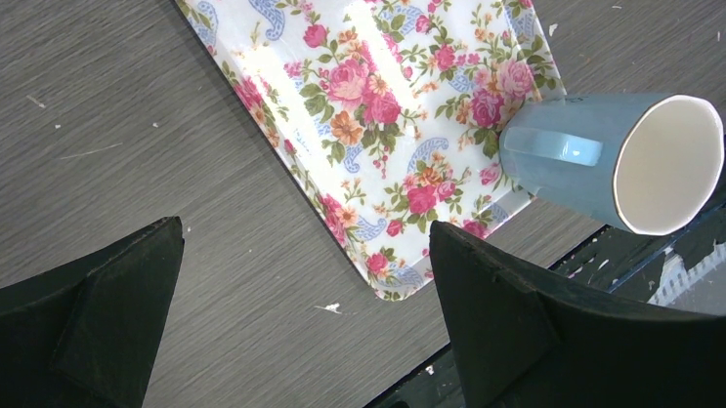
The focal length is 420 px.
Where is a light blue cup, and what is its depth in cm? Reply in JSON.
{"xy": [615, 154], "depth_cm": 22.7}
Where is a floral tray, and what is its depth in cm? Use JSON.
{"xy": [373, 37], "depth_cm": 28.9}
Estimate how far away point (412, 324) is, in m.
0.355
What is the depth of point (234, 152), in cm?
28.5
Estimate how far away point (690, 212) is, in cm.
25.1
